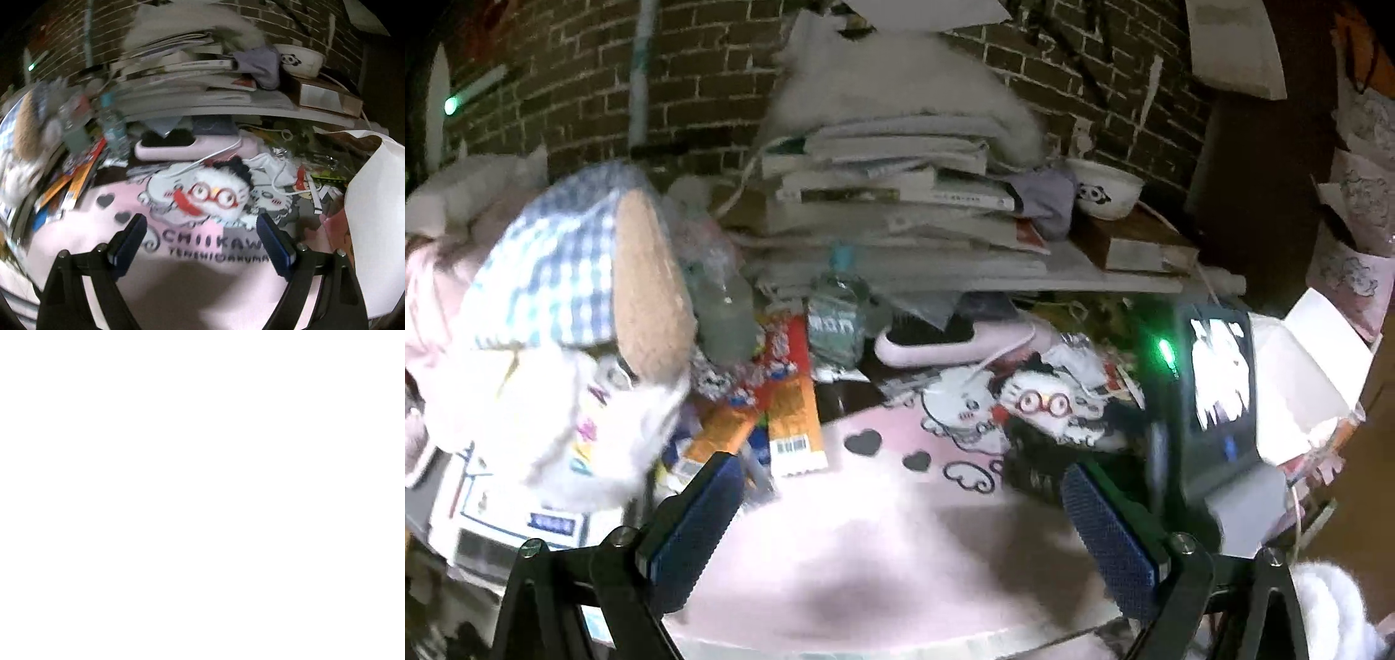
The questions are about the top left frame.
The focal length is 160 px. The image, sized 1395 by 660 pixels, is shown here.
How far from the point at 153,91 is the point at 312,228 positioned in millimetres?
327

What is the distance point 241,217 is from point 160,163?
0.142 meters

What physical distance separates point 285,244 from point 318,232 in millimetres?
133

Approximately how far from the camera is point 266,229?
0.095 metres

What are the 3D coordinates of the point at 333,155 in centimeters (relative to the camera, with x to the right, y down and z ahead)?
(25.2, -3.3, 21.8)

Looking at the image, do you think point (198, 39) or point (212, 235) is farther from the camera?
point (198, 39)

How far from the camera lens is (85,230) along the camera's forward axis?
0.144 metres

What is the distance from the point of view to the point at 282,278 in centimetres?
11.5

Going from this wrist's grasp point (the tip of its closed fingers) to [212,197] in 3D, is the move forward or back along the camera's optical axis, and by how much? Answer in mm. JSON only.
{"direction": "forward", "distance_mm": 23}

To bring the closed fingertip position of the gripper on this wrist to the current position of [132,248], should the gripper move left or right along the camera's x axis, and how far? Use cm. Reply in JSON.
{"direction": "left", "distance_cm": 4.5}

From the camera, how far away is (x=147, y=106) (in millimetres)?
235

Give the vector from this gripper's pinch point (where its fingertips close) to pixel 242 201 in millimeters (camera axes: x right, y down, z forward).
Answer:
(39, -7, 20)

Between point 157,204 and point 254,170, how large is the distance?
14.6cm

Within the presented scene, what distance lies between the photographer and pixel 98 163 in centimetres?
21.8

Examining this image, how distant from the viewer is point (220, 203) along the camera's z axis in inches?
5.91

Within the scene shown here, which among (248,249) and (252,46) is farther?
(252,46)

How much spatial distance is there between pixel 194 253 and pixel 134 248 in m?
0.073

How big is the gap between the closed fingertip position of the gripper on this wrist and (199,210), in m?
0.031

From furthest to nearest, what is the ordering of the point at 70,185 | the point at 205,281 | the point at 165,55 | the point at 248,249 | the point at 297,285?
the point at 165,55 > the point at 70,185 > the point at 248,249 > the point at 205,281 > the point at 297,285

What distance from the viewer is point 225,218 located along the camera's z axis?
151 millimetres

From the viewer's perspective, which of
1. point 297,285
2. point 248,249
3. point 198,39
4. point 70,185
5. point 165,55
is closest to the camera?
point 297,285

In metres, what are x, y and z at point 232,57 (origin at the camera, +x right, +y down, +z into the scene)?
(0.057, -0.217, 0.231)

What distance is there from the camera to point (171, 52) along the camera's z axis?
219mm

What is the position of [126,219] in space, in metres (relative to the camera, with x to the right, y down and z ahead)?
(-0.091, 0.057, 0.163)

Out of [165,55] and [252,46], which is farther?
[252,46]

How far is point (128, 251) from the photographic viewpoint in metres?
0.077

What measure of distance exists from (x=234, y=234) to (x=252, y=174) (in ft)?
0.331
